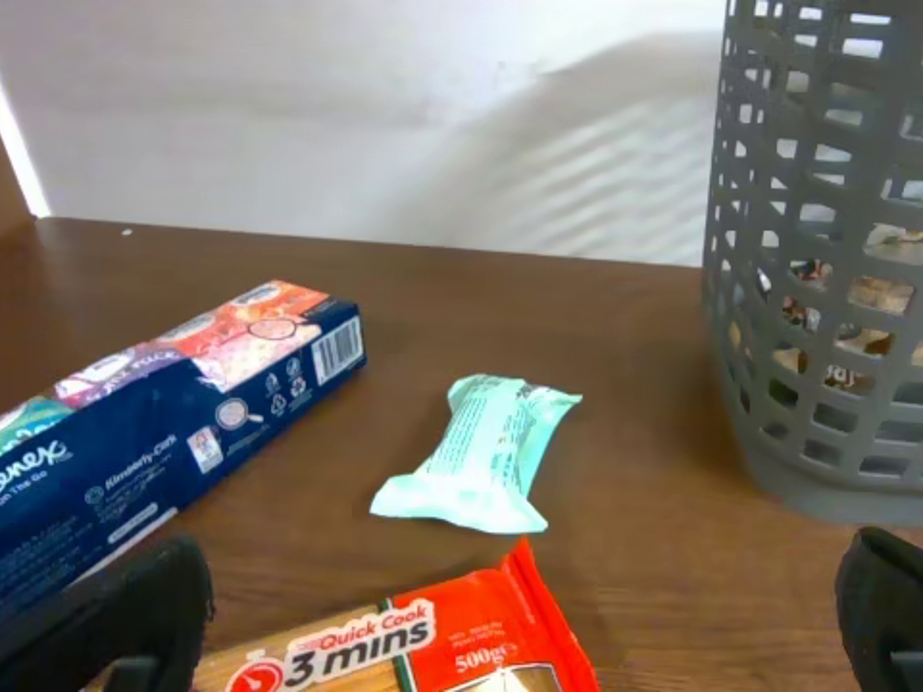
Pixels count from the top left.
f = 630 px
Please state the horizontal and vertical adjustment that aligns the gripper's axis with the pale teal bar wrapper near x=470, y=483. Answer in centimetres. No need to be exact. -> Go 3 cm to the left and 12 cm down.
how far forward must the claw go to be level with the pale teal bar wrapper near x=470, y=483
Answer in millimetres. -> Roughly 171 mm ahead of the tips.
